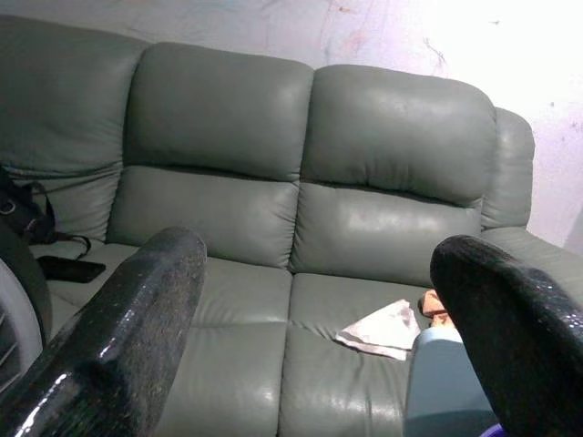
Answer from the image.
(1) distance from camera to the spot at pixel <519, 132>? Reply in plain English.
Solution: Roughly 107.6 cm from the viewpoint.
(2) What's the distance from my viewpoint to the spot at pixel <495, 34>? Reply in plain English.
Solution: Depth: 113.8 cm.
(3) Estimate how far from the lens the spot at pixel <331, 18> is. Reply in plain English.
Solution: About 113.1 cm.
